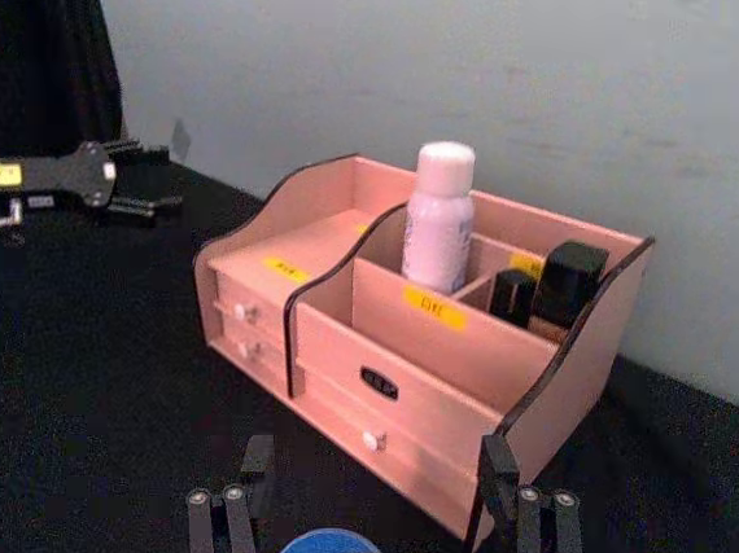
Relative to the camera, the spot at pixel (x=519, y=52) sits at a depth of 45.5 cm.
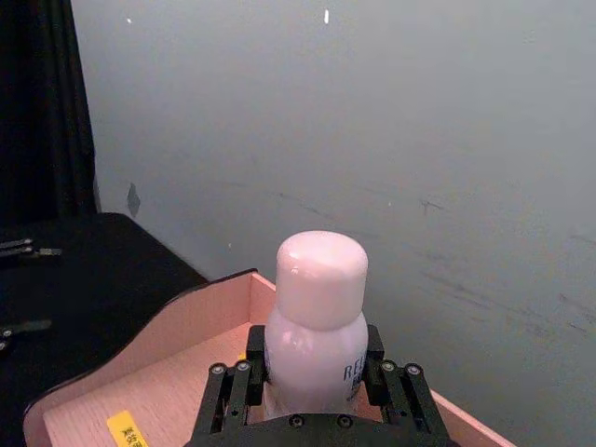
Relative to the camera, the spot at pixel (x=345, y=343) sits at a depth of 13.0 cm.
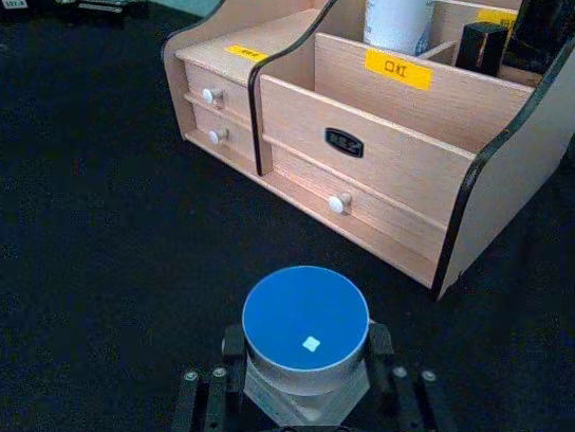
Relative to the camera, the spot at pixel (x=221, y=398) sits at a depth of 12.4 cm.
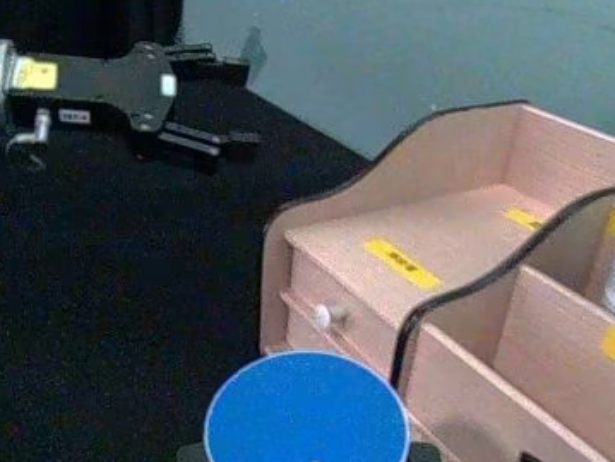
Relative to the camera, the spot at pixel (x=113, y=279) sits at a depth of 47.3 cm.
